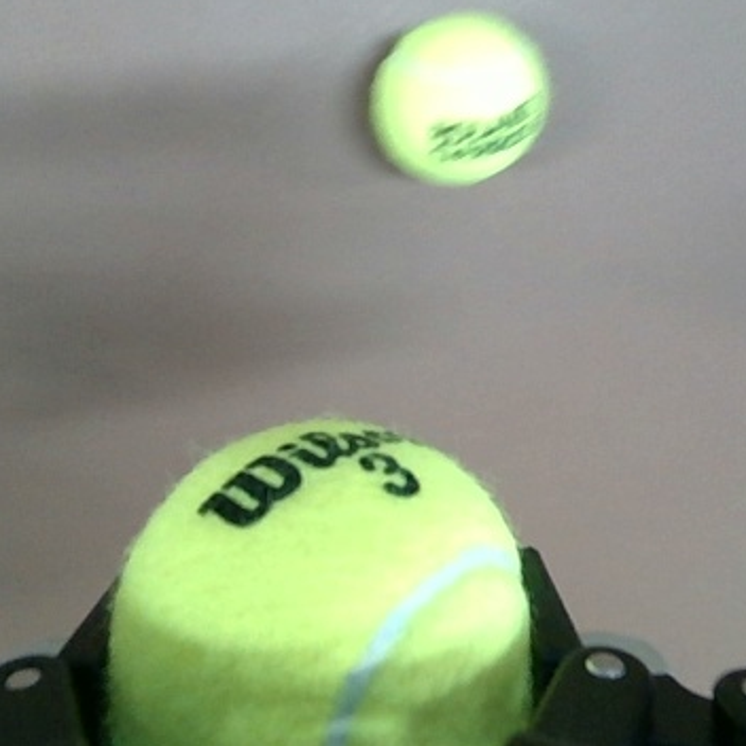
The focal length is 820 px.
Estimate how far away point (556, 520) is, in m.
0.438
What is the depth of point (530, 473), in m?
0.428
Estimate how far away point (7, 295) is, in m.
0.372
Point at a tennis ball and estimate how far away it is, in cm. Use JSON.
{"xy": [323, 628], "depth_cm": 11.7}
